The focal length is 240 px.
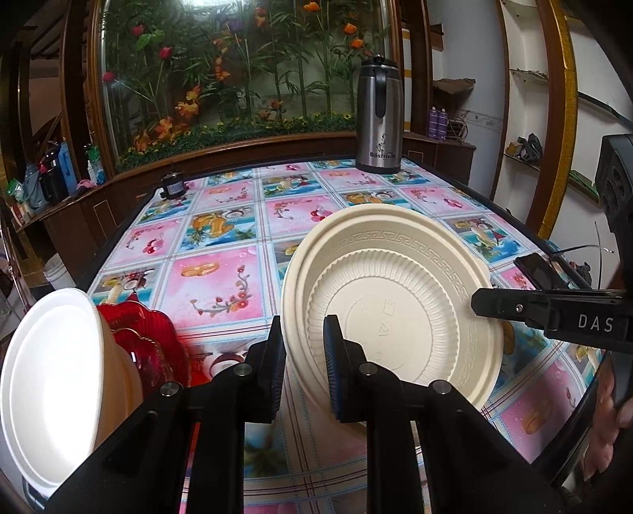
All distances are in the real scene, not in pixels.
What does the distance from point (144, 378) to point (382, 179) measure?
583 millimetres

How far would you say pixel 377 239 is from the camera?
6.50 inches

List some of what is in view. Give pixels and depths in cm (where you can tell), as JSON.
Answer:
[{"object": "steel thermos jug", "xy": [378, 118], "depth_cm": 50.1}, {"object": "small dark jar", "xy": [173, 186], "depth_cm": 51.6}, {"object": "patterned tablecloth", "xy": [221, 244], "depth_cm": 34.4}, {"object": "white bowl", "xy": [51, 388]}, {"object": "red glass dish", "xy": [145, 342]}, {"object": "cream plastic bowl", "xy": [396, 300], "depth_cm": 16.7}]

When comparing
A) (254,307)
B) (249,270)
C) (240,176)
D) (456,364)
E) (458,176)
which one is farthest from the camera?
(458,176)

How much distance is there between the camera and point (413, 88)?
1.261 metres

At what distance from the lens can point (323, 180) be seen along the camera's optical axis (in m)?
0.543

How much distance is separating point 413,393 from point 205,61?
1.492 meters

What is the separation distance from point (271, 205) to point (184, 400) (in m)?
0.404

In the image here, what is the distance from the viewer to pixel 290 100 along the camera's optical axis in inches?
46.64

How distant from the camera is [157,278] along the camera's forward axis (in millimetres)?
288

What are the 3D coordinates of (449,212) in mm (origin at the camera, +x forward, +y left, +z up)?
(402, -278, 89)

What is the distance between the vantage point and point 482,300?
127 millimetres

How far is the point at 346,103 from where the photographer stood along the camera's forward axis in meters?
1.260

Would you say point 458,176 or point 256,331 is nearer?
point 256,331

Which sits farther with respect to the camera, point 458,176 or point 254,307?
point 458,176

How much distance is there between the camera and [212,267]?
0.302 metres

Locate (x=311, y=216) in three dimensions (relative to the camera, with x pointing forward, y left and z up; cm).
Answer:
(39.7, -1.2, 7.0)

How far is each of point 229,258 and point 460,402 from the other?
30.4cm
